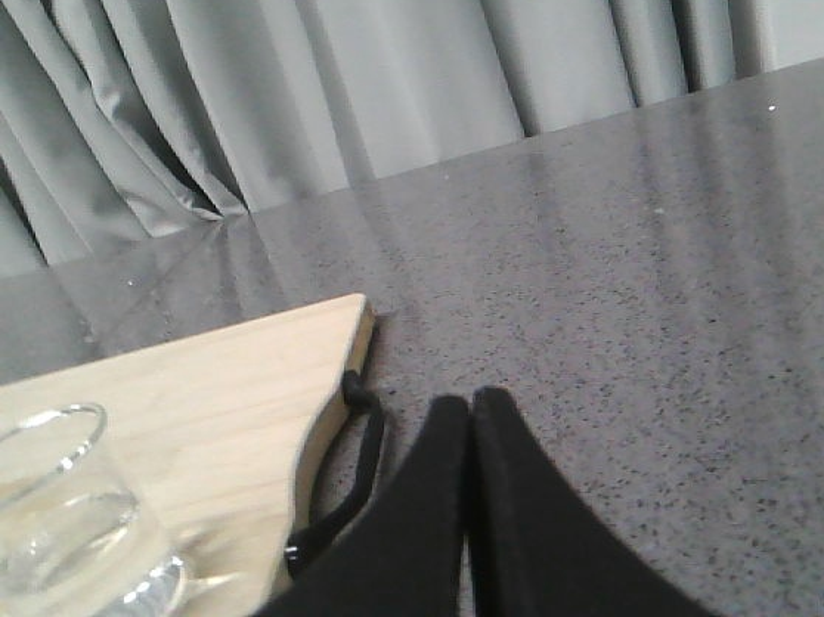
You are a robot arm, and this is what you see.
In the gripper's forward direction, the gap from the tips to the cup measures 6.7 centimeters.
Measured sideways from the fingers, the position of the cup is 11.1 centimeters left.
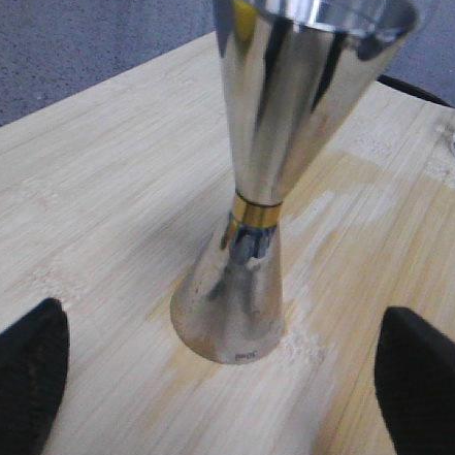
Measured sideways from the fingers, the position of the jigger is 1.6 centimeters right.
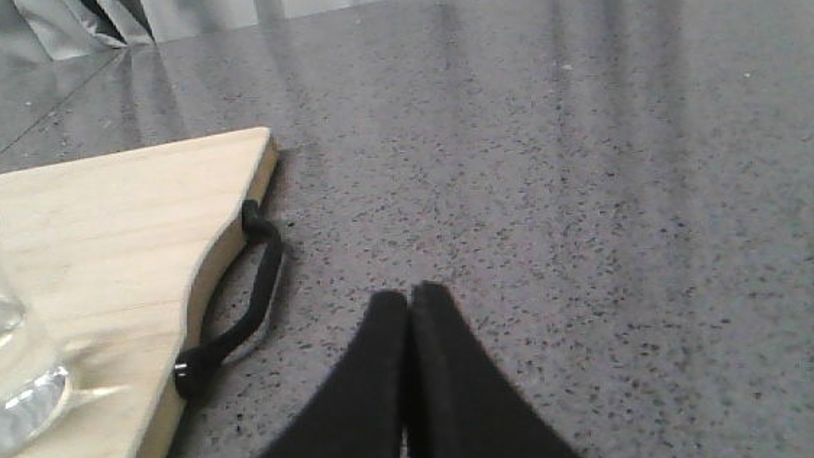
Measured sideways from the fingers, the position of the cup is 11.7 centimeters left.
